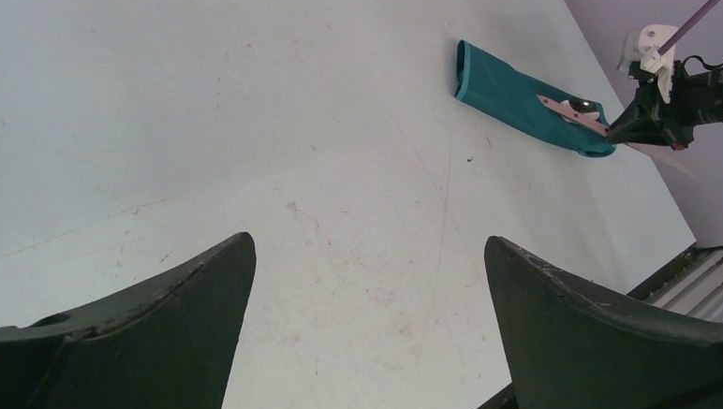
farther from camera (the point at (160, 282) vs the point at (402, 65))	the point at (402, 65)
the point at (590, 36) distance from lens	0.690 meters
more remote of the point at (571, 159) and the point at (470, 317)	the point at (571, 159)
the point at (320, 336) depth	0.383 meters
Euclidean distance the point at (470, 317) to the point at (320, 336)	0.172 meters
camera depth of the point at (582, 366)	0.081 meters
